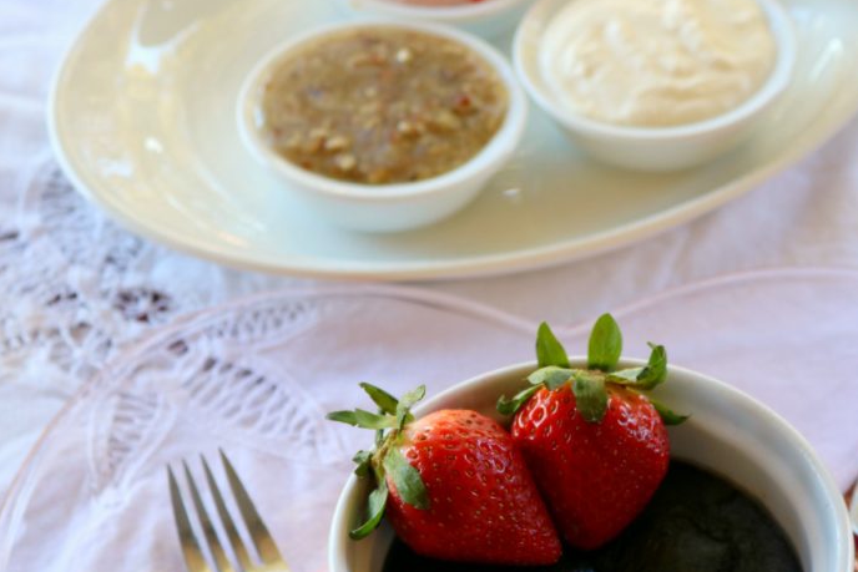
Hey, how wide's the white ceramic bowl at (385, 196)? Round it.
Answer: ~7 centimeters
Which one is more distant from the lens: the white ceramic bowl at (385, 196) or the whole red strawberry at (591, 434)?
Answer: the white ceramic bowl
Judging by the image, how wide do you think the whole red strawberry at (591, 434) is? Round it.
Answer: ~3 centimeters
